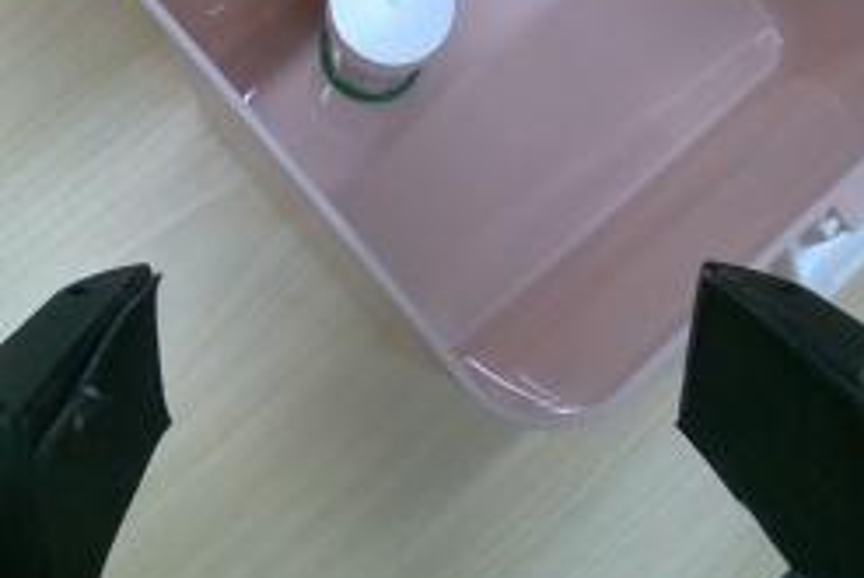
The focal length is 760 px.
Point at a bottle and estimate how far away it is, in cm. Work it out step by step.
Pixel: (390, 22)
Endpoints: (327, 13), (449, 31)
Span in pixels = √((449 − 327)² + (31 − 13)²) = 123 px
True span ≈ 3.8 cm
Distance from the camera = focal length × true span / span in pixels = 760 × 3.8 / 123 = 23.5 cm
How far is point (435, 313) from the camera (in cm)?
29.2
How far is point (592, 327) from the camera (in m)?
0.22
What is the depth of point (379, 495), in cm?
28.9
